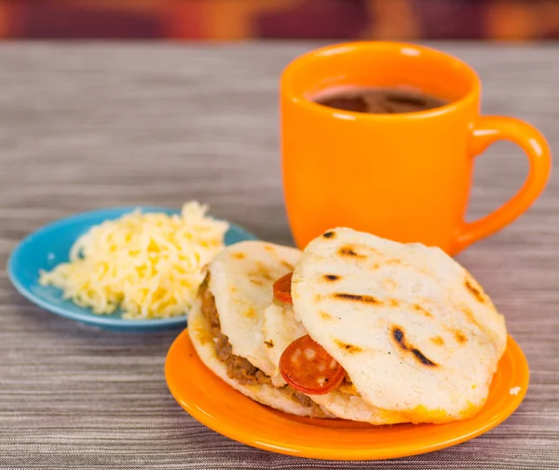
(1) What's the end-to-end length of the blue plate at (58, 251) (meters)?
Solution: 0.119 meters.
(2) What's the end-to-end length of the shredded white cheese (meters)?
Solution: 0.087 meters.
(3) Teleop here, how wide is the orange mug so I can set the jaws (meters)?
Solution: 0.087 meters.
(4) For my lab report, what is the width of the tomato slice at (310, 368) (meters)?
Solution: 0.024 meters.
